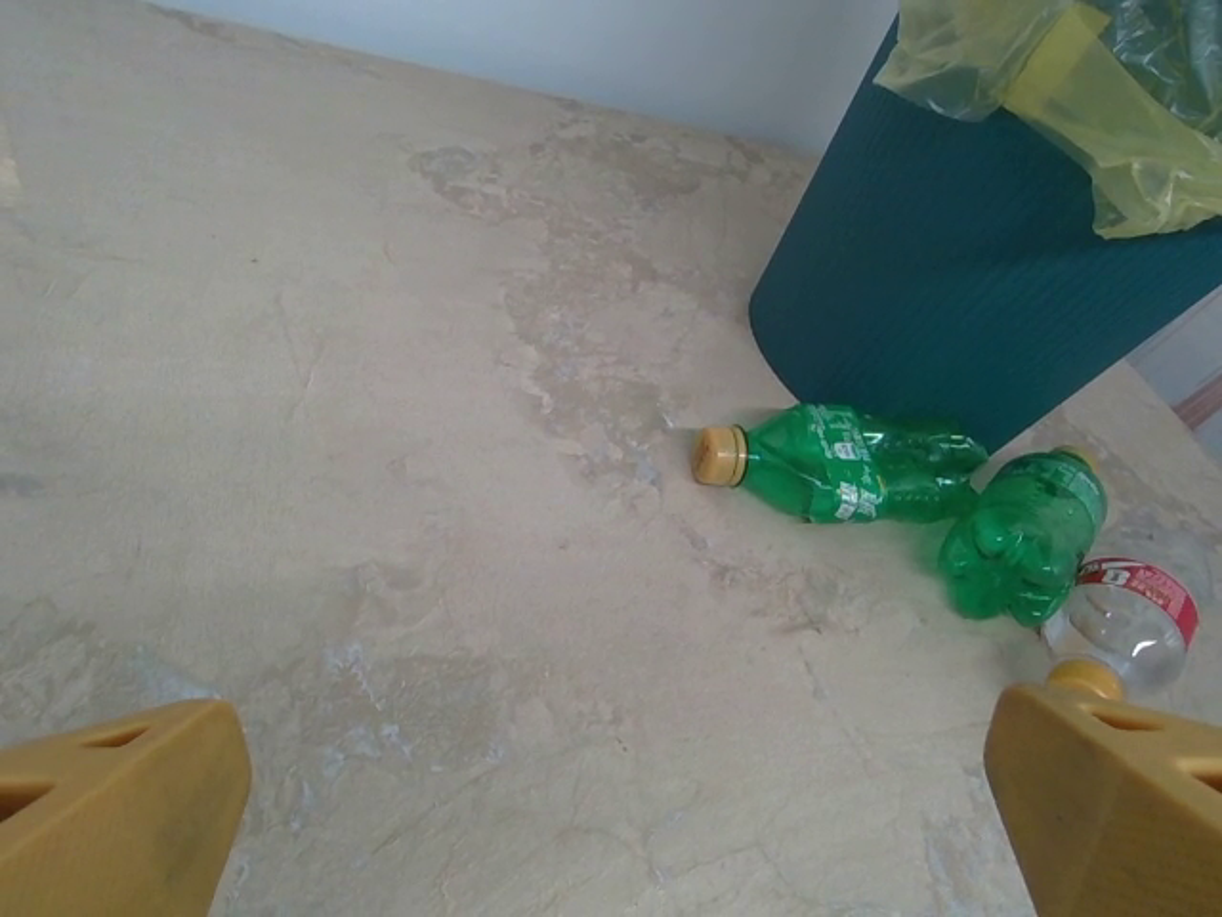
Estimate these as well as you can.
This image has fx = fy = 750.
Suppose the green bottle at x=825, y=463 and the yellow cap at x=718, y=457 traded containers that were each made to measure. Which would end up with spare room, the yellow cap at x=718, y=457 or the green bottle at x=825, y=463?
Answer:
the yellow cap
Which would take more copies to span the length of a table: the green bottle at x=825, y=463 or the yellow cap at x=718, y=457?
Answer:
the yellow cap
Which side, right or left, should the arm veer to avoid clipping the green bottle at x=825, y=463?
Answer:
left
